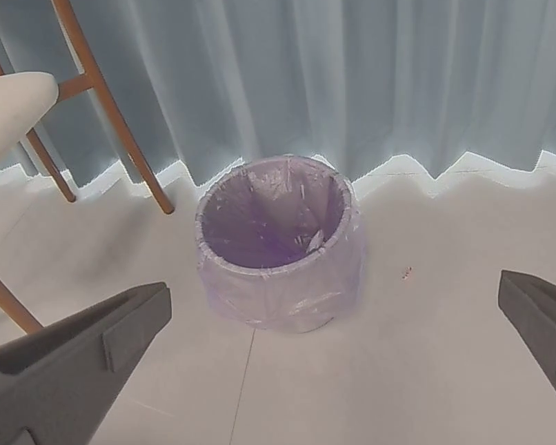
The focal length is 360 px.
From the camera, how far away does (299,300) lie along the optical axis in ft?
1.655

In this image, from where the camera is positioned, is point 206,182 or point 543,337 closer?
point 543,337

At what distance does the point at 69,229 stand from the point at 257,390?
0.621 m

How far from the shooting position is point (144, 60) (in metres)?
0.682

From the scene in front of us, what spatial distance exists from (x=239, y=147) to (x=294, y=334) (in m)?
0.464

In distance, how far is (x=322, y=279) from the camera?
0.504 m

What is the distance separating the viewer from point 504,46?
1.740 ft

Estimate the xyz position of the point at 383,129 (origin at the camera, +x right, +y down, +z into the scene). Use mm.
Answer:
(245, -212, 790)

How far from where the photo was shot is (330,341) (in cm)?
62.5

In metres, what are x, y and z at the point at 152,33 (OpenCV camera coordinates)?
(-0.269, -0.363, 0.645)

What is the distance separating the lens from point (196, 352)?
2.102 ft

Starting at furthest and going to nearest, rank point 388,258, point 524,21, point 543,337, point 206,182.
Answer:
point 206,182 → point 388,258 → point 524,21 → point 543,337

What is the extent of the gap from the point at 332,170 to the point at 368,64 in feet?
0.855

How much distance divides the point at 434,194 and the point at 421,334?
0.351 meters

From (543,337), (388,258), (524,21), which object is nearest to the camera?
(543,337)

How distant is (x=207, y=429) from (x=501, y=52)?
0.834 m

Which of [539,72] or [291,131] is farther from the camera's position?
[291,131]

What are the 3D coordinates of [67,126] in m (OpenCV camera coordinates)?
(-0.590, -0.228, 0.908)

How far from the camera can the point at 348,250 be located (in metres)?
0.522

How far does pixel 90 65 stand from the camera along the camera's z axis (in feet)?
2.065

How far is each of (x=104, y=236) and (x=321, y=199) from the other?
55.2 cm

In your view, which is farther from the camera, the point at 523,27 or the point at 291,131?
the point at 291,131

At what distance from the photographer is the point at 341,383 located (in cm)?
57.0
